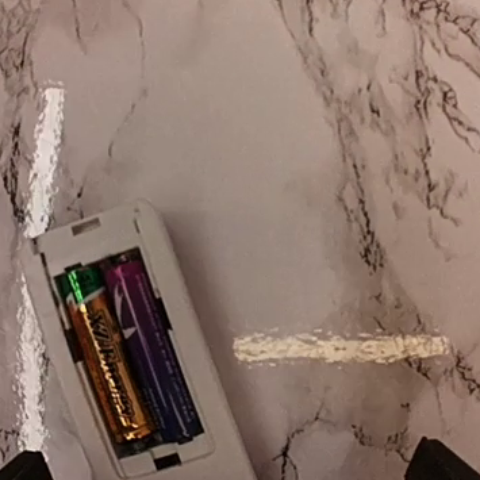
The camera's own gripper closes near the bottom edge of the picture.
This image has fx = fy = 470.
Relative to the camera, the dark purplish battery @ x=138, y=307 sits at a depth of 10 cm.
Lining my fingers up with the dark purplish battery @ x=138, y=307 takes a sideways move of 2 cm to the left.
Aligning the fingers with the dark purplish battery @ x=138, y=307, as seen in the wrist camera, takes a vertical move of 3 cm up.
